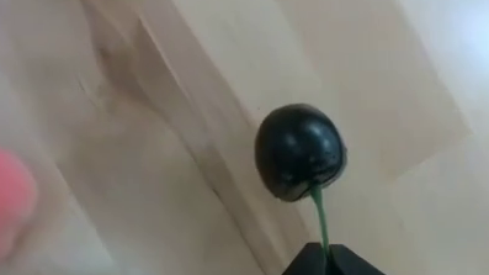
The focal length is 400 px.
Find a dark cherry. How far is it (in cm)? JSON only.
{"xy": [301, 149], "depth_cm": 11.6}
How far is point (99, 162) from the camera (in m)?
0.123
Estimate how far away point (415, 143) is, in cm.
15.0
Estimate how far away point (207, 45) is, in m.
0.135
